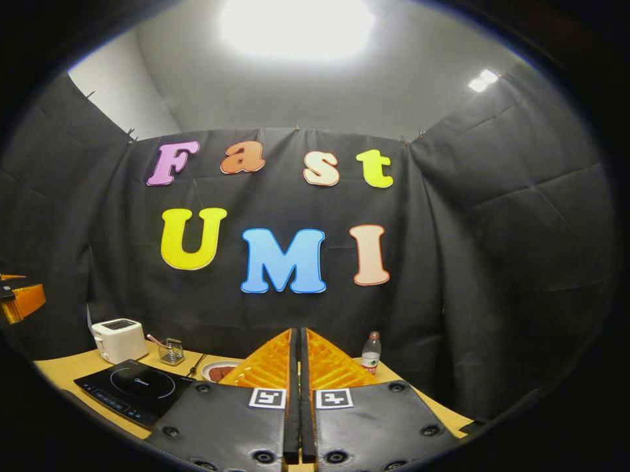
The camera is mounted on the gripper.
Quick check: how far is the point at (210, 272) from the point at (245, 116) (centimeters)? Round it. 228 cm.
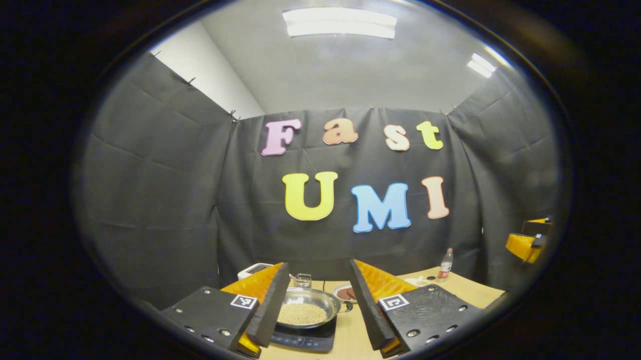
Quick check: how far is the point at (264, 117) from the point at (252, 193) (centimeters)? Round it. 83 cm.
